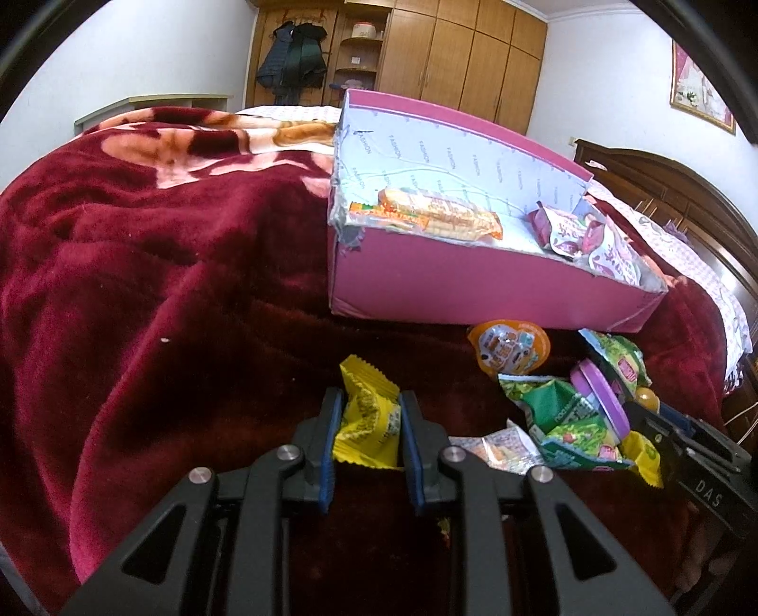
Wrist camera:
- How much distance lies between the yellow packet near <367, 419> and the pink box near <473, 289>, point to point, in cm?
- Straight line: 7.0 cm.
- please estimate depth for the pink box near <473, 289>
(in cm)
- I'd say 12.0 cm.
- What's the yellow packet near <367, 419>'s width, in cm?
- Close to 2.1 cm.
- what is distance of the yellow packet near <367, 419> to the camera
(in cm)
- 10.2 cm from the camera.
